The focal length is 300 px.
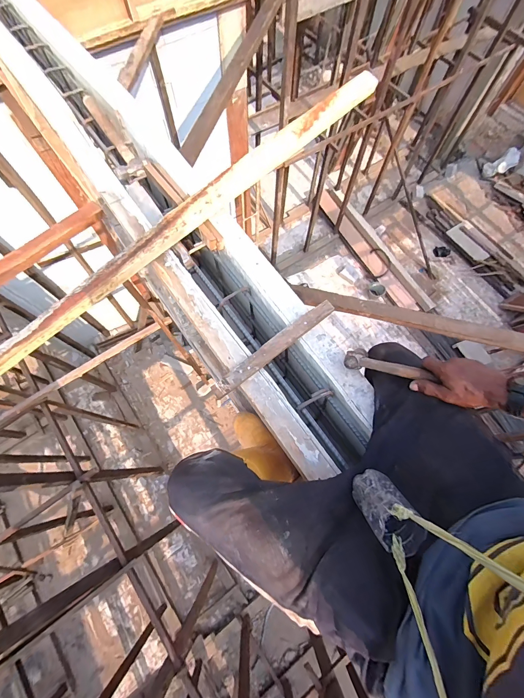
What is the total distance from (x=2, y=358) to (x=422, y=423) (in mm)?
774

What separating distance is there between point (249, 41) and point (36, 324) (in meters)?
1.799

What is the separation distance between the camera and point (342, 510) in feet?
1.531

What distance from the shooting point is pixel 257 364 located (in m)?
0.619

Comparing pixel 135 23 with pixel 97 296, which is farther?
pixel 135 23

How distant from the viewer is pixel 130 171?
2.658 ft

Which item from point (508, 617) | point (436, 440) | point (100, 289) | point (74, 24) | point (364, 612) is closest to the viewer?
point (508, 617)

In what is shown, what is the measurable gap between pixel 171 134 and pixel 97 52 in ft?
2.097

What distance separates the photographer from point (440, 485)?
0.435m

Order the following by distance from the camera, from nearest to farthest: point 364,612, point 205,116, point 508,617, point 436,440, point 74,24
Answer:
point 508,617, point 364,612, point 436,440, point 205,116, point 74,24

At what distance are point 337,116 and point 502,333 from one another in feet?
2.848

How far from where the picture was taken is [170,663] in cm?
148.2

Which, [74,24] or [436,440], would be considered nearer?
[436,440]

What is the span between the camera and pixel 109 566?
4.988 feet

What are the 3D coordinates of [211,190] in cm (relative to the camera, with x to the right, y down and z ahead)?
(-11.8, -37.2, 71.3)

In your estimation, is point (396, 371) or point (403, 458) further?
point (396, 371)

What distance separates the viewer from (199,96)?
2.205m

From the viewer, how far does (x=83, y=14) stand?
1.543 meters

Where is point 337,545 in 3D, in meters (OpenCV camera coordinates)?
(0.107, 0.278, 0.429)

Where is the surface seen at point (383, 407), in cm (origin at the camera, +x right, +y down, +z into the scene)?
(22.8, 11.0, 56.8)

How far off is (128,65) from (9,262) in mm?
1205

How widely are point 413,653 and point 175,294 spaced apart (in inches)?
27.03

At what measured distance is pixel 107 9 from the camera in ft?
5.127
